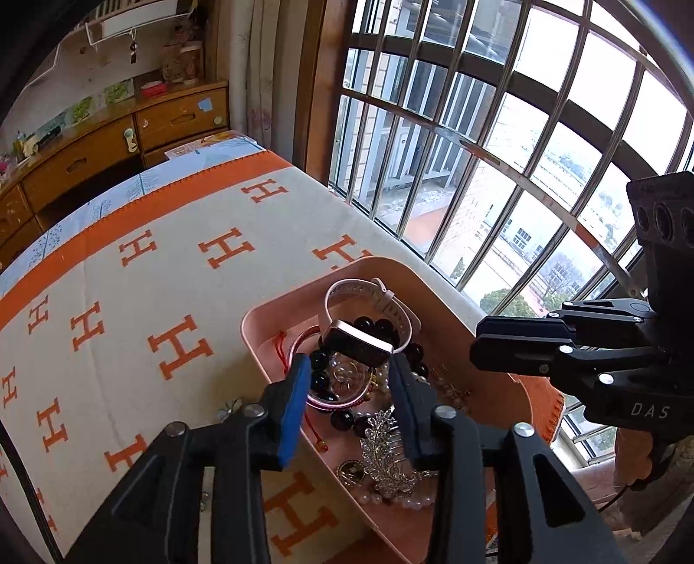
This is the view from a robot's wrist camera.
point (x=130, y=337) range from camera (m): 0.17
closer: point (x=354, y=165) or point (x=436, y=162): point (x=436, y=162)
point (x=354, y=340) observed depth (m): 0.16
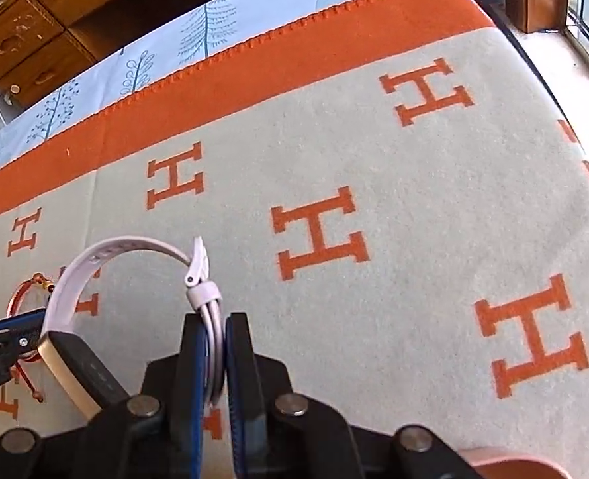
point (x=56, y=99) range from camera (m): 0.41
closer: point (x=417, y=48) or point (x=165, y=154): point (x=417, y=48)
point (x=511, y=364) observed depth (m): 0.15
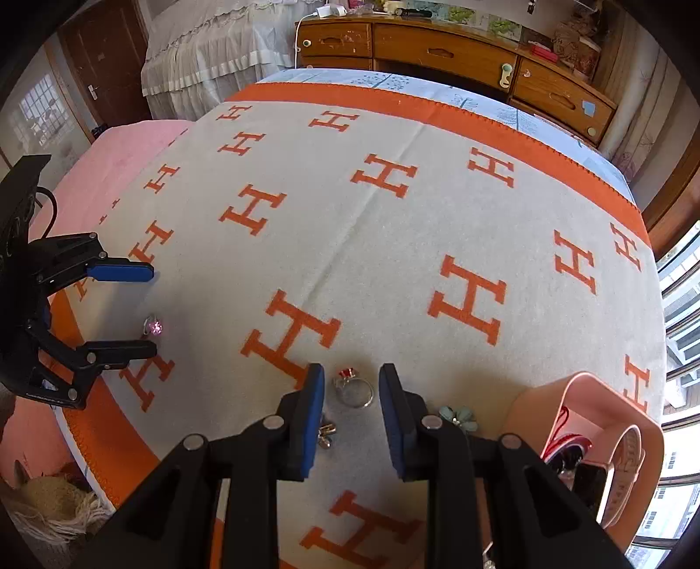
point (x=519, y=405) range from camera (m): 0.11
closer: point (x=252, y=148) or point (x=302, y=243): point (x=302, y=243)
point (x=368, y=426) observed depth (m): 0.12
